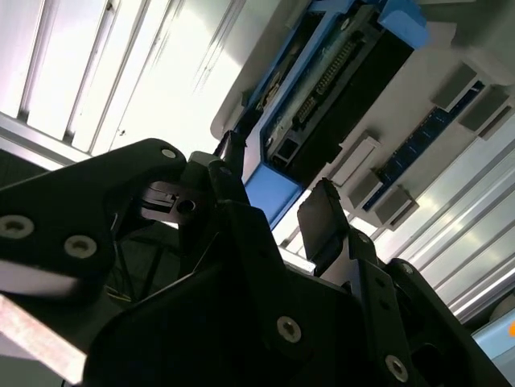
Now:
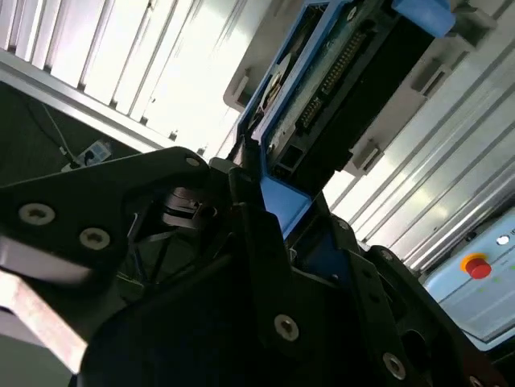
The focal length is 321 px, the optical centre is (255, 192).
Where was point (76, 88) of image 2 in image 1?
[15, 118]
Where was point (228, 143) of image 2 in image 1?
hidden
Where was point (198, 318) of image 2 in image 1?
on the gripper
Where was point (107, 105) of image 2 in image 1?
[60, 140]
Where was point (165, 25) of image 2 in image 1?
[133, 32]
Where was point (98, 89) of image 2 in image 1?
[46, 117]
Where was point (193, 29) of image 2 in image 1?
[173, 38]
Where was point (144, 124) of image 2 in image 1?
hidden
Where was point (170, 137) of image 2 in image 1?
hidden
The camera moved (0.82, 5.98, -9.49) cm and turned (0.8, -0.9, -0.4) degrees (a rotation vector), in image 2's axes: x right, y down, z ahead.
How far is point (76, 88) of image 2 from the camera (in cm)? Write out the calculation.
In image 1: (15, 118)
Lens distortion: small
With the camera's turn undone = (15, 118) rotated by (-0.8, 0.9, 0.4) degrees = (24, 122)
Shift in x = 24 - 76 = -52 px
Pixels from centre = 24 - 255 = -231 px
Depth = (focal length × move right - pixels from centre × move ahead) / shift = (321 × 0.82 - (-231) × (-9.49)) / (-52) = (263.22 - 2192.19) / (-52) = -1928.97 / (-52) = 37.1 cm
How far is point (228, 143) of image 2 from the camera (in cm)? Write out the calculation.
In image 1: hidden, so can't triangulate
Estimated depth ≈ 41.3 cm
